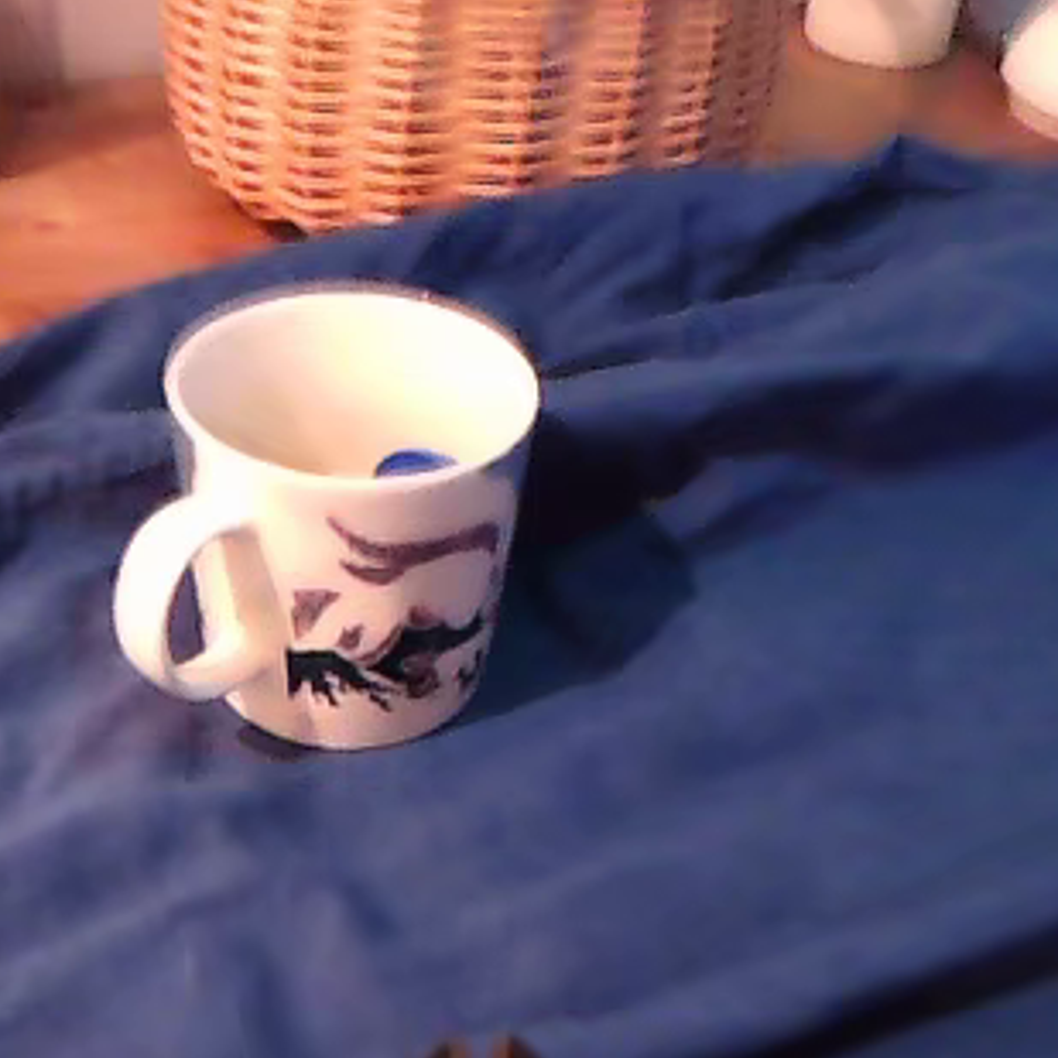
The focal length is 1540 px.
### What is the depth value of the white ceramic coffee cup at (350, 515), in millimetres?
320 mm

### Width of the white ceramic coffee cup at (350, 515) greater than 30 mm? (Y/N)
Y

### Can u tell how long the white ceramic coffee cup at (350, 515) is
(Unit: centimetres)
11.1 cm

